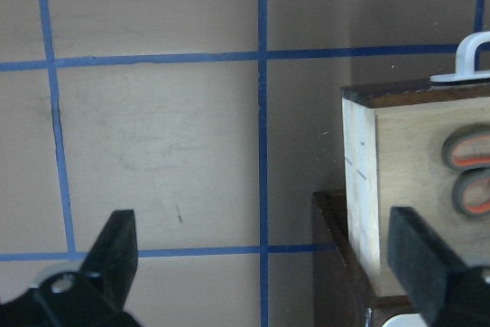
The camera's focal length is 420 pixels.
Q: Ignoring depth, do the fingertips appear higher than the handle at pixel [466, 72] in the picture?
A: No.
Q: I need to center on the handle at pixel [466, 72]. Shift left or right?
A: Easy: right.
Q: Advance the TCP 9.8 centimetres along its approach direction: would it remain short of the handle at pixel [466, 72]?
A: yes
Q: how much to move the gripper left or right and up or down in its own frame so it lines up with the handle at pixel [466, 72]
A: Move 17.0 centimetres right and 3.1 centimetres up.
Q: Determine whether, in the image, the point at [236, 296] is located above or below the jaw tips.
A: The point at [236, 296] appears below the jaw tips in the image.
